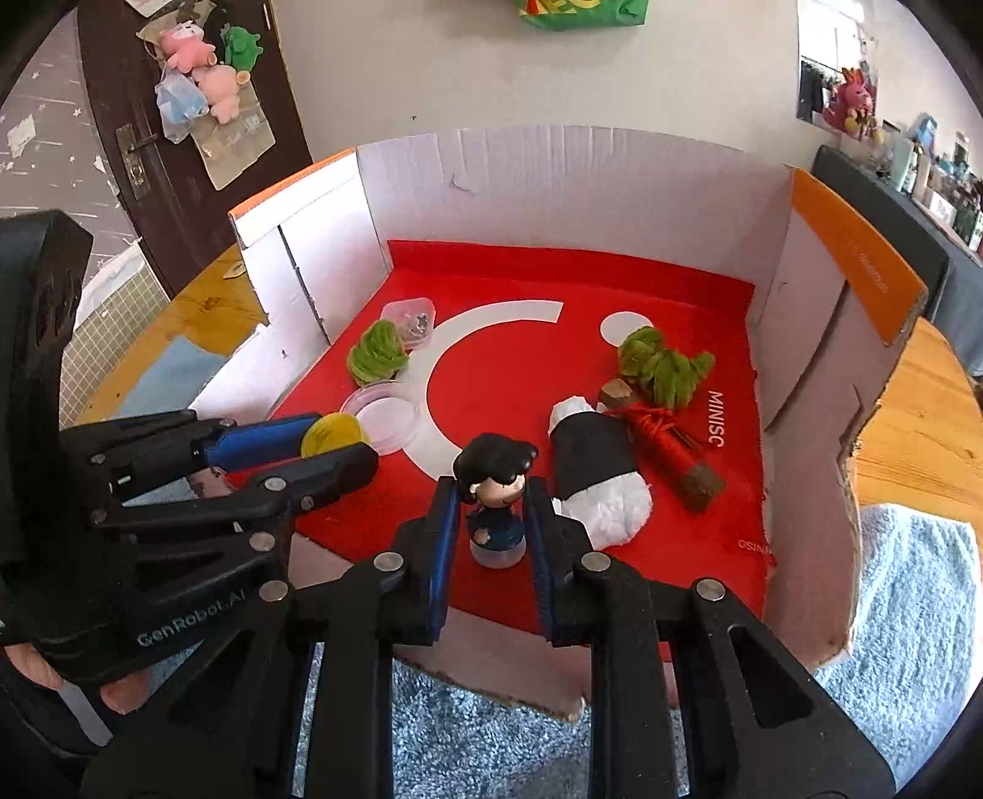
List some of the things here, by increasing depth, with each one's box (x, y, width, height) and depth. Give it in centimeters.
1. cardboard box: [193, 127, 733, 588], 9.1 cm
2. black and white roll: [549, 396, 104, 153], 12.7 cm
3. red cylindrical bundle: [609, 403, 117, 109], 13.5 cm
4. green yarn bundle: [618, 326, 97, 84], 15.6 cm
5. clear plastic container: [340, 380, 80, 76], 18.8 cm
6. green yarn bundle: [347, 320, 61, 67], 19.3 cm
7. clear plastic container: [380, 297, 56, 54], 21.7 cm
8. blue towel: [115, 336, 112, 169], 25.7 cm

